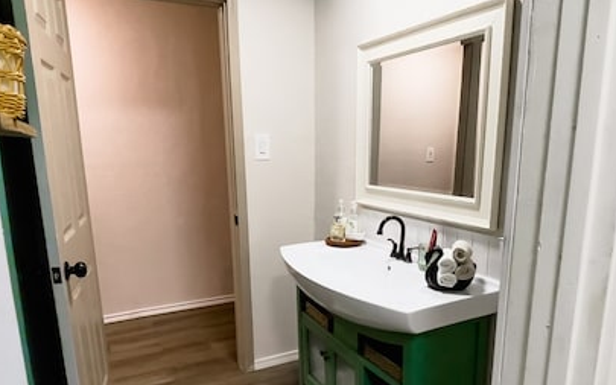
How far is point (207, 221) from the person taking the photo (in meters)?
3.03

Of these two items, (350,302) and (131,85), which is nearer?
(350,302)

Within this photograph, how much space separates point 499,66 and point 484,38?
0.38 feet

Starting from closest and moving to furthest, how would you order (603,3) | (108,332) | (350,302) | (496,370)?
1. (603,3)
2. (496,370)
3. (350,302)
4. (108,332)

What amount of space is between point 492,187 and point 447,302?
0.42m

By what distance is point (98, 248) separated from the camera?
265 centimetres

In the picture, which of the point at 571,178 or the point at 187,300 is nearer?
the point at 571,178

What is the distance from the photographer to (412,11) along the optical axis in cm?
158

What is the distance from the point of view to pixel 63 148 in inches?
52.2

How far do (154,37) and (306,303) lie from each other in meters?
2.13

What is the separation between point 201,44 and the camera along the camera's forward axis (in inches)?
111

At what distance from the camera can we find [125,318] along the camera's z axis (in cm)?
278

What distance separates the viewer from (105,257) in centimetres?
269

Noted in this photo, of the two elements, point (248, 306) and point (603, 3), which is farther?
point (248, 306)

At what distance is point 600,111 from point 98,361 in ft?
6.17

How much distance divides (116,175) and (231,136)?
1.16 m

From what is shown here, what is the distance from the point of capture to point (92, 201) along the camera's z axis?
2595 mm

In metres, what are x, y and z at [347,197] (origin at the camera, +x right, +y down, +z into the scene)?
(0.20, 0.03, 2.04)

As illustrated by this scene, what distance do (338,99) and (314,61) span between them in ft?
1.05

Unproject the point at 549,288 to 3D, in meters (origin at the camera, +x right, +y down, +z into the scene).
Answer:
(0.29, 0.12, 0.49)

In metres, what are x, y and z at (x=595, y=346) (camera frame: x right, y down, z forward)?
(0.34, 0.18, 0.47)

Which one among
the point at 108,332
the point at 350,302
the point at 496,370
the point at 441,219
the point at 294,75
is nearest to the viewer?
the point at 496,370

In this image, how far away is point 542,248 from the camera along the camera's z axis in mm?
492
